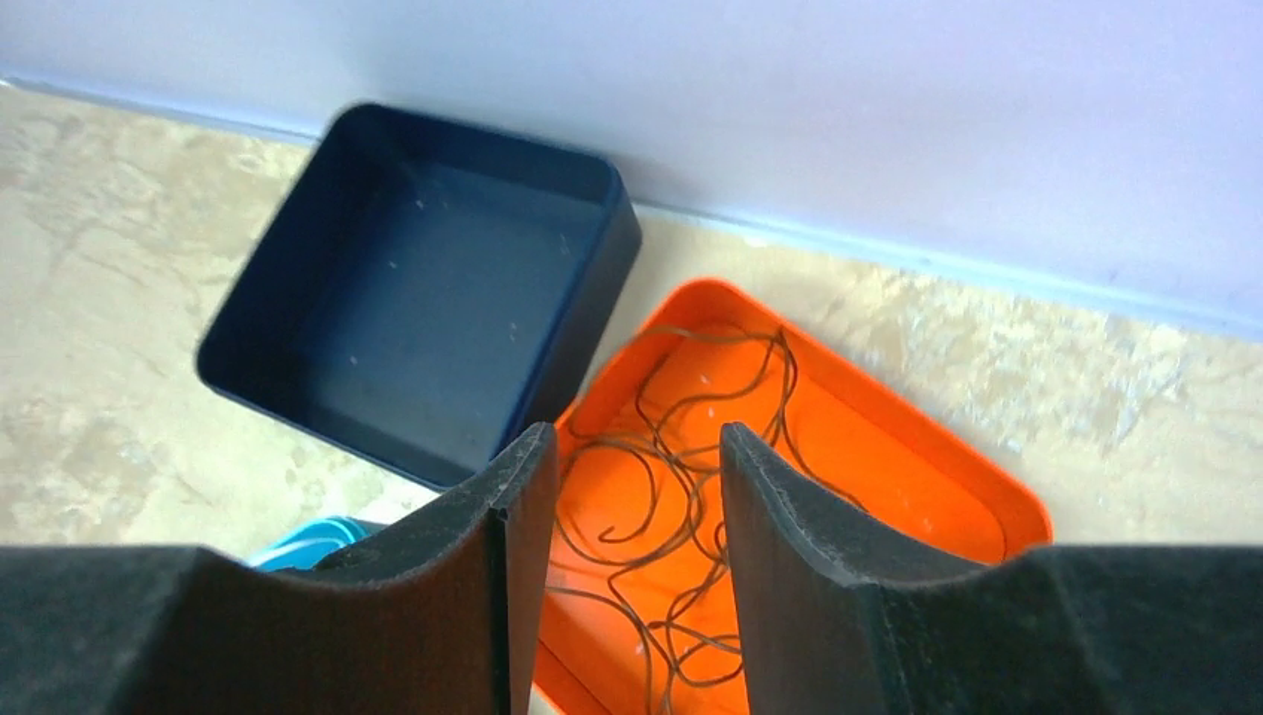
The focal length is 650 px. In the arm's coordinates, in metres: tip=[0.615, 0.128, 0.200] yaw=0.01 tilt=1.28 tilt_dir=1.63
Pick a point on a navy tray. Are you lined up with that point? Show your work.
Navy tray: at (410, 323)
Going straight down, the gripper lands at: (707, 532)
Gap right in the picture ≈ -0.171 m
Gap up in the picture ≈ 0.126 m
Picture right, in the arm's axes = (cos(yaw), sin(yaw)) = (cos(0.01), sin(0.01)) = (1.000, 0.010)
Picture up, in the arm's axes = (-sin(yaw), cos(yaw)) = (-0.010, 1.000)
Move = gap right × picture right + gap up × picture up = -0.171 × (1.000, 0.010) + 0.126 × (-0.010, 1.000) = (-0.172, 0.124) m
New position = tip + move = (0.615, 0.128) + (-0.172, 0.124) = (0.443, 0.252) m
Distance to move = √((-0.172)² + 0.124²) = 0.212 m
Lined up (within 0.02 m)? 0.212 ≥ 0.02, so no
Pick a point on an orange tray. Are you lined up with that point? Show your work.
Orange tray: at (875, 447)
Going straight down, the gripper lands at: (707, 532)
Gap right in the picture ≈ 0.083 m
Gap up in the picture ≈ 0.038 m
Picture right, in the arm's axes = (cos(yaw), sin(yaw)) = (cos(0.01), sin(0.01)) = (1.000, 0.010)
Picture up, in the arm's axes = (-sin(yaw), cos(yaw)) = (-0.010, 1.000)
Move = gap right × picture right + gap up × picture up = 0.083 × (1.000, 0.010) + 0.038 × (-0.010, 1.000) = (0.083, 0.039) m
New position = tip + move = (0.615, 0.128) + (0.083, 0.039) = (0.698, 0.167) m
Distance to move = √(0.083² + 0.039²) = 0.092 m
Lined up (within 0.02 m)? 0.092 ≥ 0.02, so no
